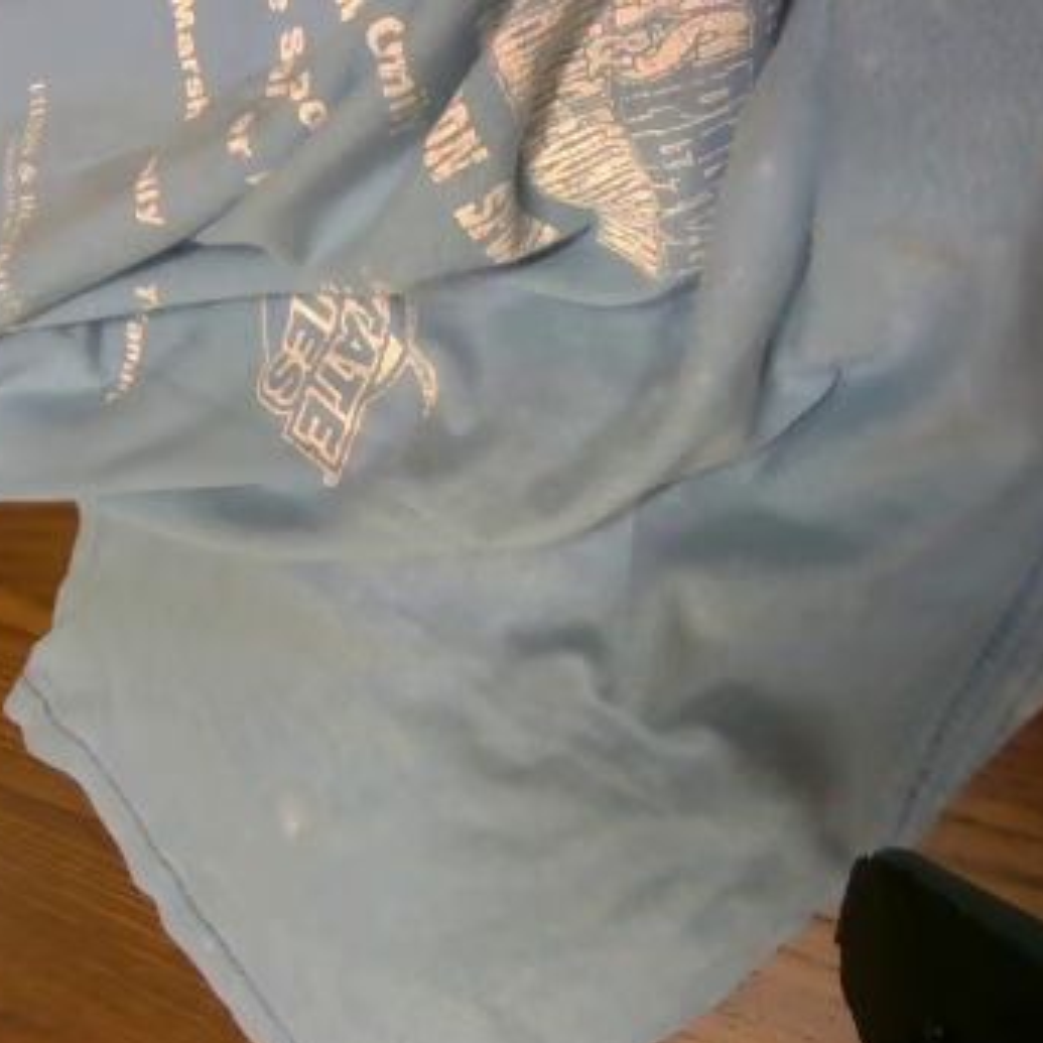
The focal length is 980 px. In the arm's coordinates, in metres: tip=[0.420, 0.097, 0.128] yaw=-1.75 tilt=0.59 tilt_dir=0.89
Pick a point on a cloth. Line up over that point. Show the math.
Cloth: pixel (636, 373)
Where the gripper would land: (704, 619)
Offset right in the image ~ -0.017 m
Offset up in the image ~ 0.053 m
Image right, in the arm's axes = (cos(yaw), sin(yaw)) = (cos(-1.75), sin(-1.75)) = (-0.178, -0.984)
Image up, in the arm's axes = (-sin(yaw), cos(yaw)) = (0.984, -0.178)
Move = offset right * image right + offset up * image up = -0.017 * (-0.178, -0.984) + 0.053 * (0.984, -0.178) = (0.055, 0.007) m
New position = tip + move = (0.420, 0.097) + (0.055, 0.007) = (0.475, 0.104) m
Distance to move = sqrt(0.055**2 + 0.007**2) = 0.055 m
Lined up to begin with (within 0.02 m)? 0.055 >= 0.02, so no
